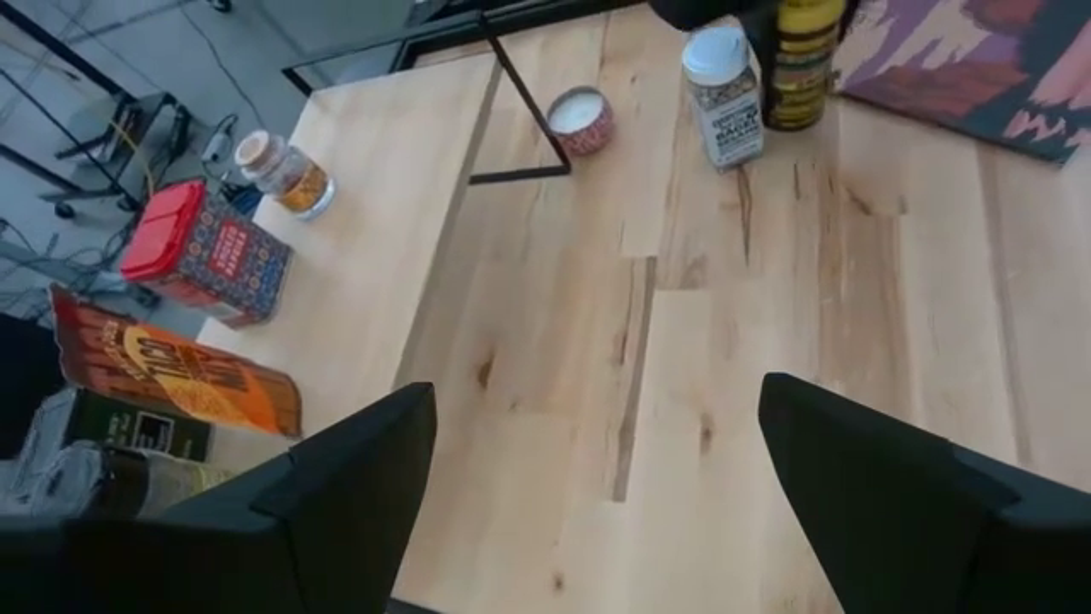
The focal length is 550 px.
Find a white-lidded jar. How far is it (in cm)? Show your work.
Position in the image: (725, 94)
Opposite edges: (692, 105), (758, 88)
Apparent span = sqrt((758 - 692)^2 + (105 - 88)^2) = 68 px
Actual span: about 4.8 cm
Distance from the camera = focal length * actual span / apparent span = 550 * 4.8 / 68 = 38.8 cm
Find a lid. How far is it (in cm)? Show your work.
Position in the image: (161, 236)
Opposite edges: (141, 280), (185, 182)
Apparent span = sqrt((185 - 141)^2 + (280 - 182)^2) = 107 px
Actual span: about 6.7 cm
Distance from the camera = focal length * actual span / apparent span = 550 * 6.7 / 107 = 34.4 cm
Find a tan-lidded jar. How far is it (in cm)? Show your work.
Position in the image: (278, 167)
Opposite edges: (269, 194), (301, 150)
Apparent span = sqrt((301 - 269)^2 + (194 - 150)^2) = 54 px
Actual span: about 3.9 cm
Distance from the camera = focal length * actual span / apparent span = 550 * 3.9 / 54 = 39.7 cm
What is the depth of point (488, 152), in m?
0.592
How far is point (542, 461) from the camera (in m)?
0.418
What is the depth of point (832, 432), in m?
0.084
